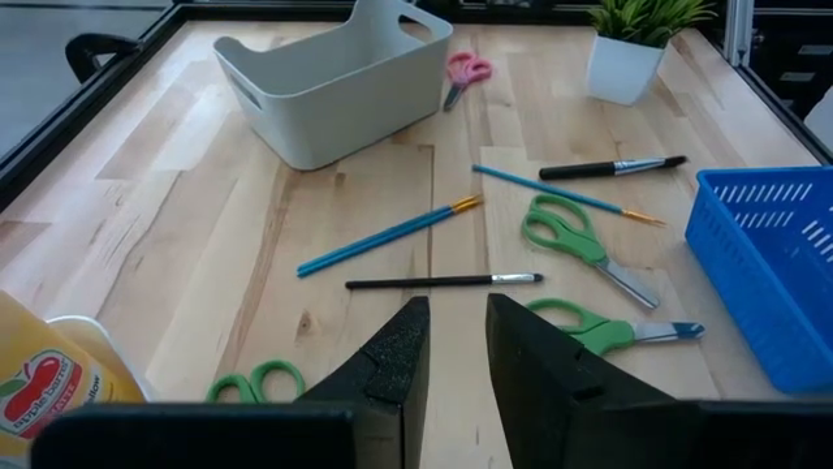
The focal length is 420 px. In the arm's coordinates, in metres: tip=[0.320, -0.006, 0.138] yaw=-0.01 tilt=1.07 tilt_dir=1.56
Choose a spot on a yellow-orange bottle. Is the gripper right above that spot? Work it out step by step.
Yellow-orange bottle: pixel (54, 378)
Going straight down, the gripper lands at: (440, 466)
Error right in the image: about -0.146 m
Error up in the image: about 0.005 m
Image right, in the arm's axes = (cos(yaw), sin(yaw)) = (cos(-0.01), sin(-0.01)) = (1.000, -0.010)
Image up, in the arm's axes = (-sin(yaw), cos(yaw)) = (0.010, 1.000)
Move = error right * image right + error up * image up = -0.146 * (1.000, -0.010) + 0.005 * (0.010, 1.000) = (-0.146, 0.006) m
Goal = tip + move = (0.320, -0.006) + (-0.146, 0.006) = (0.174, 0.000) m
Length of the move = sqrt((-0.146)^2 + 0.006^2) = 0.146 m
Lined up (within 0.02 m)? 0.146 >= 0.02, so no
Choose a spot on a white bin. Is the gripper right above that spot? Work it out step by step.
White bin: pixel (336, 89)
Going straight down, the gripper lands at: (440, 466)
Error right in the image: about -0.080 m
Error up in the image: about 0.257 m
Image right, in the arm's axes = (cos(yaw), sin(yaw)) = (cos(-0.01), sin(-0.01)) = (1.000, -0.010)
Image up, in the arm's axes = (-sin(yaw), cos(yaw)) = (0.010, 1.000)
Move = error right * image right + error up * image up = -0.080 * (1.000, -0.010) + 0.257 * (0.010, 1.000) = (-0.077, 0.258) m
Goal = tip + move = (0.320, -0.006) + (-0.077, 0.258) = (0.243, 0.252) m
Length of the move = sqrt((-0.077)^2 + 0.258^2) = 0.269 m
Lined up (within 0.02 m)? 0.269 >= 0.02, so no
